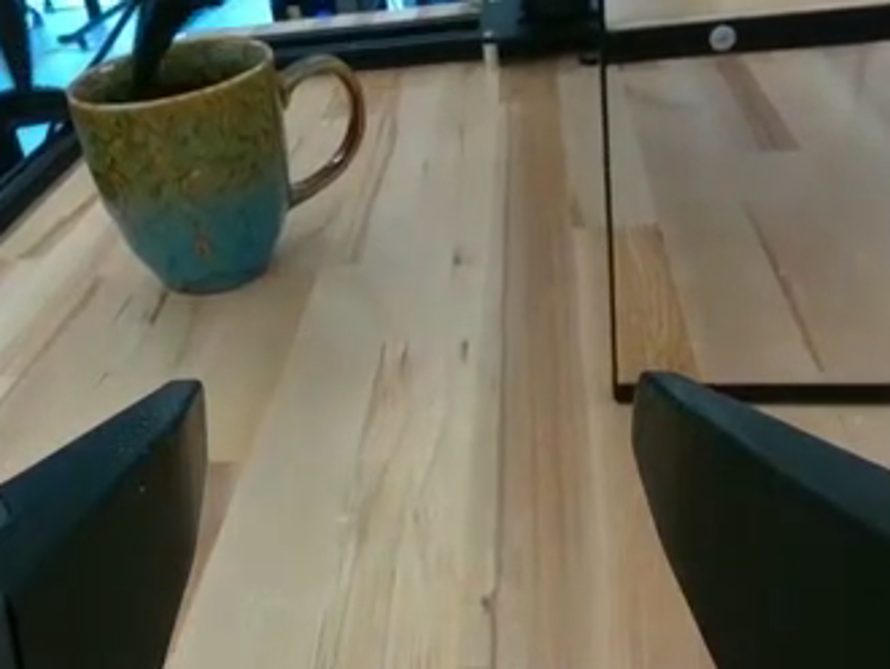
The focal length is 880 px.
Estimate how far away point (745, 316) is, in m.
0.382
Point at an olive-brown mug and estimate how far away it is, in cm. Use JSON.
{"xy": [192, 160], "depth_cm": 40.8}
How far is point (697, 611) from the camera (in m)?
0.092
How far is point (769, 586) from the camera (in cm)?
7.8
